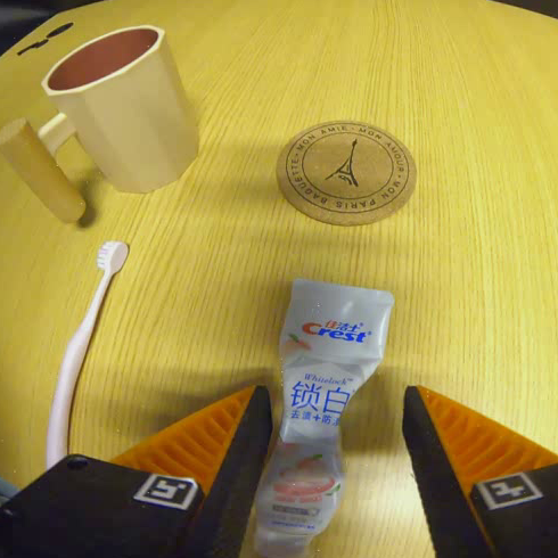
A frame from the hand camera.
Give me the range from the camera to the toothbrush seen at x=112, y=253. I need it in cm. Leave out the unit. 19.8
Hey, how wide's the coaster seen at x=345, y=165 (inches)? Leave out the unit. 3.7
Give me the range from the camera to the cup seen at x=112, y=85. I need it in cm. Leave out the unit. 15.2
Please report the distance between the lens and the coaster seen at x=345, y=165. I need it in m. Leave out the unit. 0.245
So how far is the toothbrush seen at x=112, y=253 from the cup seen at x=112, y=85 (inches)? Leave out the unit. 4.4
